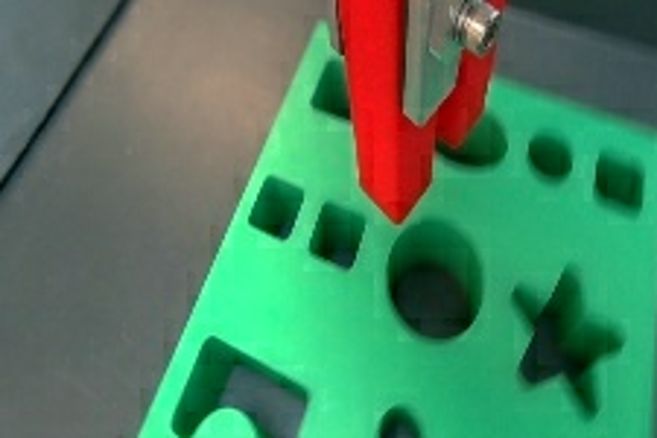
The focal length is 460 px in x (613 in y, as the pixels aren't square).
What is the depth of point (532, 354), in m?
0.27
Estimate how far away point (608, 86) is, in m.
0.35
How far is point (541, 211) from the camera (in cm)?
25.6
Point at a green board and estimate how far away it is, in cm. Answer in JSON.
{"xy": [480, 351], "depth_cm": 22.8}
